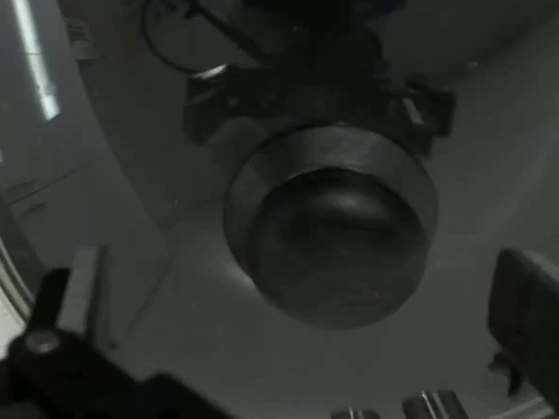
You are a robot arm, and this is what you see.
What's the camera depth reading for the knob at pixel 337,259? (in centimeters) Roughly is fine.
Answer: 18 cm.
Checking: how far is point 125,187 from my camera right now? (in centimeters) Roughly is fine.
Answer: 33 cm.
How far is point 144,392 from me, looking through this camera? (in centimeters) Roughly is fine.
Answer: 9 cm.
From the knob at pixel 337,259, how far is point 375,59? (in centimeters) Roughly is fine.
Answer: 16 cm.
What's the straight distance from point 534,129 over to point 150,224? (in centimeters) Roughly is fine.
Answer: 18 cm.
